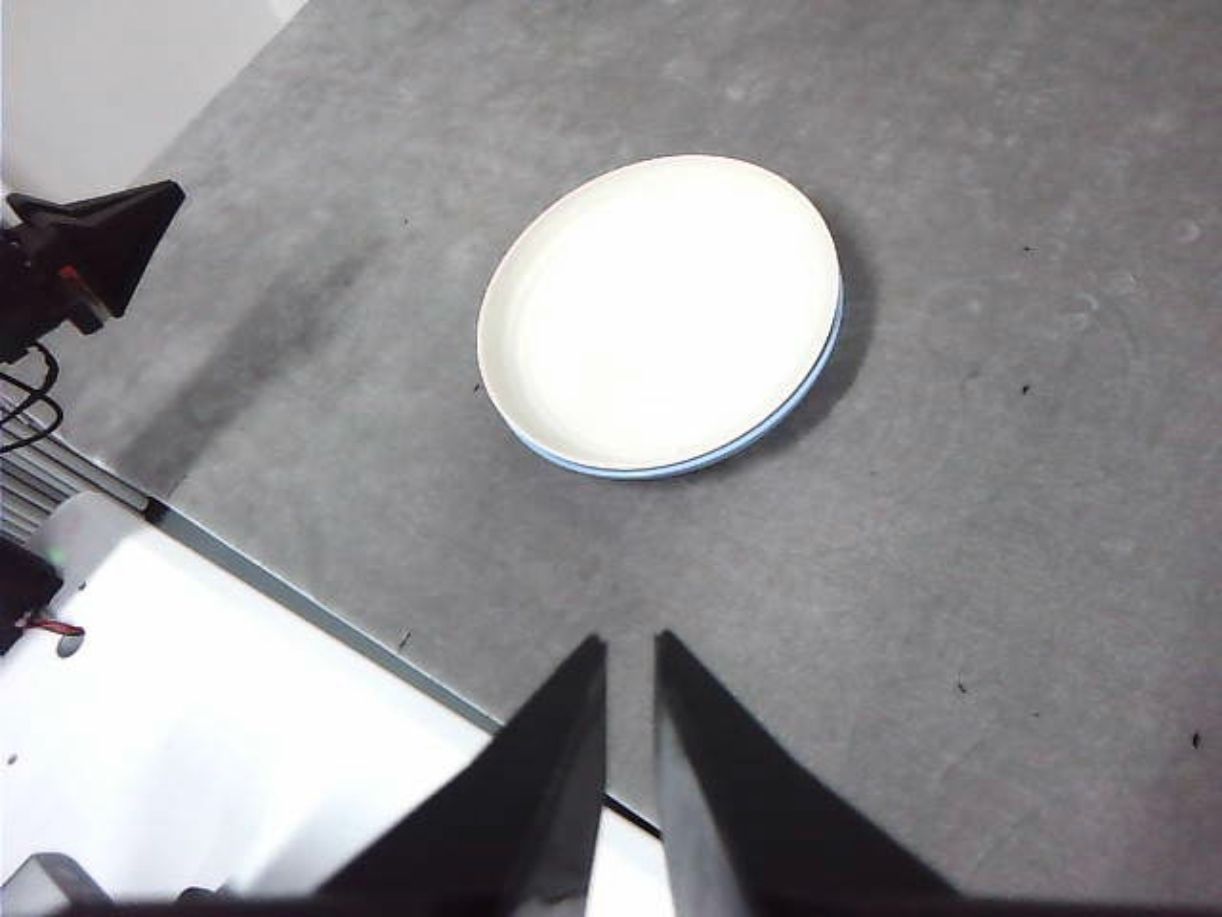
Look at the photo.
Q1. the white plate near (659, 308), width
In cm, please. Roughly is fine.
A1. 20

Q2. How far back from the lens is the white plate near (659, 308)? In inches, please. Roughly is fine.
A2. 19

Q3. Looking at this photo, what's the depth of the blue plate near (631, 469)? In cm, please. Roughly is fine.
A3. 42

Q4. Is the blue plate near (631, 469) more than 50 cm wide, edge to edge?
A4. No.

